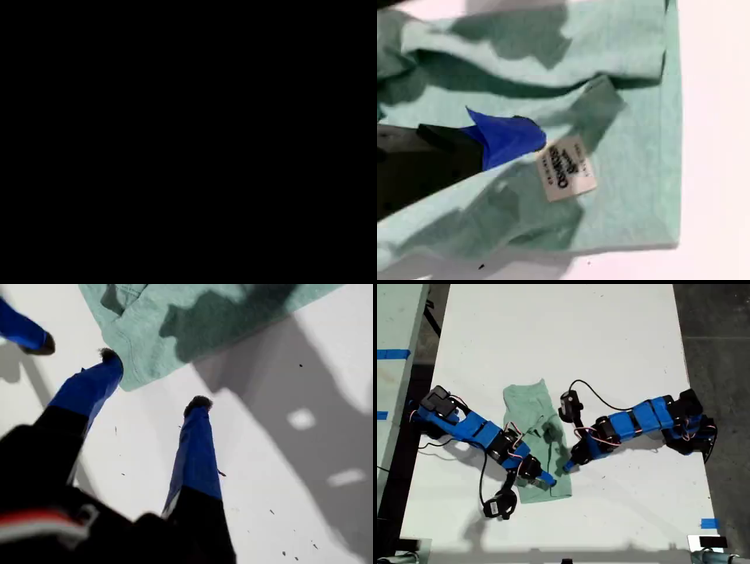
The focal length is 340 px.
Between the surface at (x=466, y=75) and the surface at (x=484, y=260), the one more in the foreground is the surface at (x=484, y=260).
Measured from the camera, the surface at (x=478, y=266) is 6.0 in away.
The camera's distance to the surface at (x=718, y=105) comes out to 5.2 in.
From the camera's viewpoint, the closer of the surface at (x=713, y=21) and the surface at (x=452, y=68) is the surface at (x=713, y=21).
